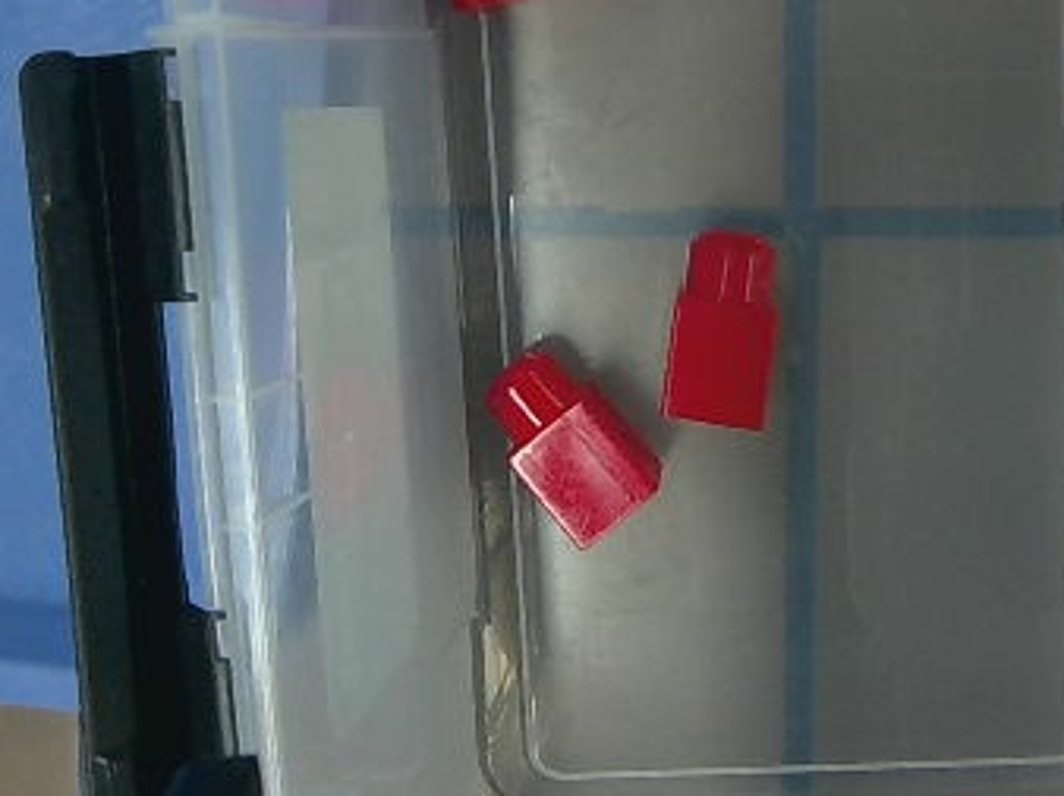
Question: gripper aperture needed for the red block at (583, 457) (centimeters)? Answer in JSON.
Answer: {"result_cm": 3.3}

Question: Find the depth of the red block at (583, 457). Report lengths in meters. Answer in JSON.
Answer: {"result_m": 0.439}

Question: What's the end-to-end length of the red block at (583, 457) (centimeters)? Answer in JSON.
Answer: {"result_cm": 5.6}

